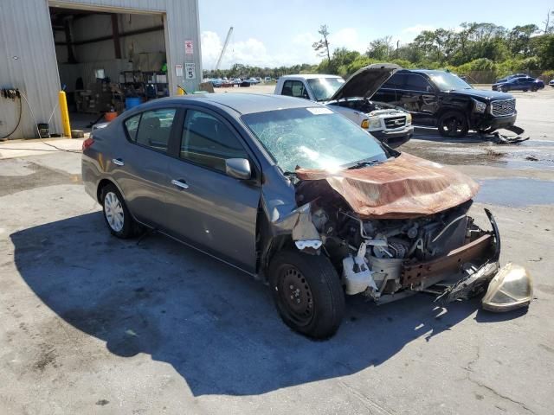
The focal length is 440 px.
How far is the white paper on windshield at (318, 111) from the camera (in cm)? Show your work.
Opposite edges: (306, 108), (334, 112)
True size ≈ 28.3 cm
Size in pixels = √((334 - 306)² + (112 - 108)²) = 28 px
Distance = focal length · true size / size in pixels = 440 · 28.3 / 28 = 444.7 cm
